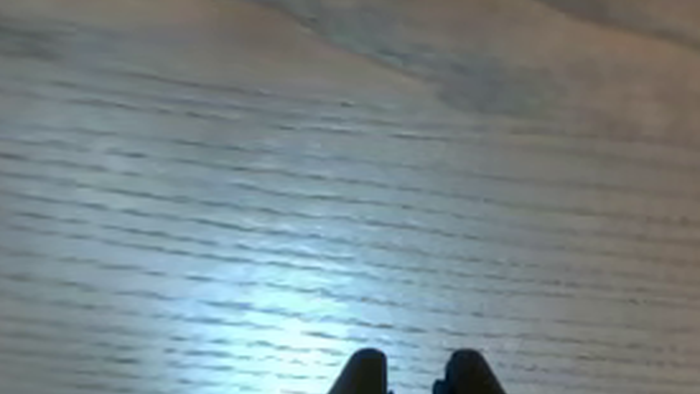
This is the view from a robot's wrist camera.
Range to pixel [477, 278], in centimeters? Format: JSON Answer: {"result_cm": 16.4}
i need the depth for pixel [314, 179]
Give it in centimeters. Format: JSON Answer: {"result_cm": 15.4}
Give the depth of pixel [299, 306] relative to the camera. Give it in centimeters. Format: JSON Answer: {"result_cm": 16.5}
